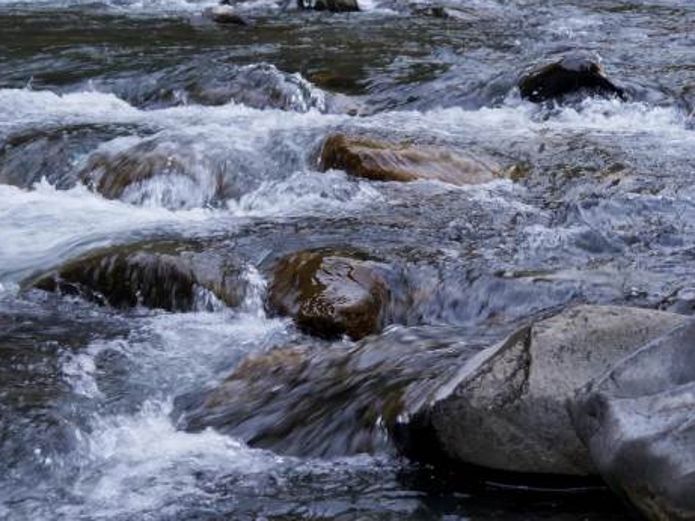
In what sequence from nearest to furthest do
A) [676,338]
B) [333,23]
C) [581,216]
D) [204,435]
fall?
[676,338], [204,435], [581,216], [333,23]

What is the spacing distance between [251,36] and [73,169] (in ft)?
15.6

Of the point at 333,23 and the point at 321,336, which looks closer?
the point at 321,336

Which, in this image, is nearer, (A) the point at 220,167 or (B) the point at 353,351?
(B) the point at 353,351

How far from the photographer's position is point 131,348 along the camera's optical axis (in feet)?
17.0

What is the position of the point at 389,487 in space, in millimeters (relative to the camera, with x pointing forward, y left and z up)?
(3748, -132, -713)

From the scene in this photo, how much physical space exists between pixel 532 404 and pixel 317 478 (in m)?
0.76

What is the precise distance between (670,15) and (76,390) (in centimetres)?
993

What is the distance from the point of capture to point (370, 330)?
5221 millimetres

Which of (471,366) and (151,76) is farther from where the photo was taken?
(151,76)

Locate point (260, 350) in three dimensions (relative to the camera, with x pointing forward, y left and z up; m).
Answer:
(5.07, 0.37, -0.38)

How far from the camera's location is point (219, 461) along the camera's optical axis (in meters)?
4.07

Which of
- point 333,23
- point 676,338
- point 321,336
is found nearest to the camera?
point 676,338

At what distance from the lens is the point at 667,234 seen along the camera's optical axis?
6131 millimetres

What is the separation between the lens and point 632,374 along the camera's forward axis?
3.23 metres

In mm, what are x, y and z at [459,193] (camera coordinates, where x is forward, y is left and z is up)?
(7021, -653, 394)

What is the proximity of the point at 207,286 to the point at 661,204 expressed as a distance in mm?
2536

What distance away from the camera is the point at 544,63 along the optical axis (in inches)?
363

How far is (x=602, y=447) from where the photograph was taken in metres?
3.17

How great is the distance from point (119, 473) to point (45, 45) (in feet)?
27.9

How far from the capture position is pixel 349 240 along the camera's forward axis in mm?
6165

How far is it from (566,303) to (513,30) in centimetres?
733

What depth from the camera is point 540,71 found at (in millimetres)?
9058
